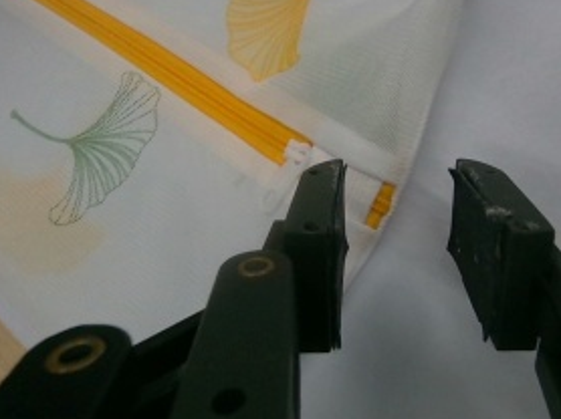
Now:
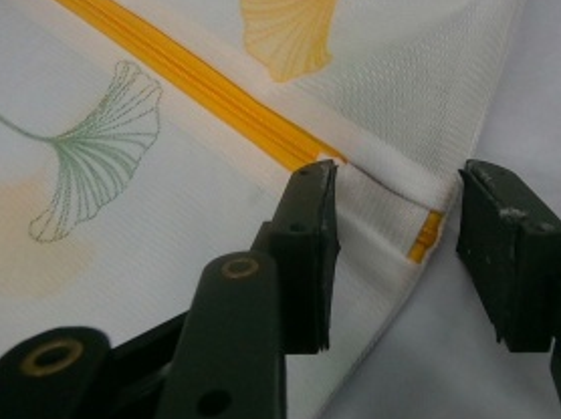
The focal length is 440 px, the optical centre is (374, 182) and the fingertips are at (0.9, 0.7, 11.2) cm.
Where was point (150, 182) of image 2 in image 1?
[148, 171]
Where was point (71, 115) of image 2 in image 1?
[84, 119]
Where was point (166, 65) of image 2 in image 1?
[163, 73]
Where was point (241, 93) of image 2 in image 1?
[225, 93]
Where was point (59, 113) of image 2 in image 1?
[74, 118]
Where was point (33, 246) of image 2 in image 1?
[52, 229]
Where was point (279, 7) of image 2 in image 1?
[258, 18]
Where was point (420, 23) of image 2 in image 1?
[378, 25]
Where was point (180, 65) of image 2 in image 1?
[175, 72]
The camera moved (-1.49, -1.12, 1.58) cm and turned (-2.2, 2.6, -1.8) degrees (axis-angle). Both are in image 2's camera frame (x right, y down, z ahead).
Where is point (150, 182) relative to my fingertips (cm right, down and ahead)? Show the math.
Same point in image 1: (148, 171)
Lens distortion: small
Corrected for the turn = (148, 171) rotated by (2.2, -2.6, 1.8) degrees = (122, 146)
Disparity in y = 146 − 182 = -36 px
Pixels from centre = 146 − 182 = -36 px
Depth = (focal length × move down − pixels from centre × move ahead) ÷ disparity = (440 × (-1.12) − (-36) × 1.58) ÷ (-36) = (-492.8 − (-56.88)) ÷ (-36) = -435.92 ÷ (-36) = 12.1 cm
Right of the camera = (x − centre x) × depth ÷ focal length = (150 − 374) × 12.1 ÷ 440 = -6.2 cm
Down from the camera = (y − centre y) × depth ÷ focal length = (182 − 182) × 12.1 ÷ 440 = 0.0 cm
From the fingertips = (right, down, depth) − fingertips = (-6.2, 0.0, 12.1) − (0.9, 0.7, 11.2) = (-7.1, -0.7, 0.9) cm
Between the fingers? no
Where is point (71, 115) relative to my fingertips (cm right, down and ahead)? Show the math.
Same point in image 1: (84, 119)
Lens distortion: small
Corrected for the turn = (84, 119) rotated by (2.2, -2.6, 1.8) degrees = (55, 90)
Disparity in y = 90 − 115 = -25 px
Pixels from centre = 90 − 182 = -92 px
Depth = (focal length × move down − pixels from centre × move ahead) ÷ disparity = (440 × (-1.12) − (-92) × 1.58) ÷ (-25) = (-492.8 − (-145.36)) ÷ (-25) = -347.44 ÷ (-25) = 13.9 cm
Right of the camera = (x − centre x) × depth ÷ focal length = (71 − 374) × 13.9 ÷ 440 = -9.6 cm
Down from the camera = (y − centre y) × depth ÷ focal length = (115 − 182) × 13.9 ÷ 440 = -2.1 cm
From the fingertips = (right, down, depth) − fingertips = (-9.6, -2.1, 13.9) − (0.9, 0.7, 11.2) = (-10.5, -2.8, 2.7) cm
Between the fingers? no
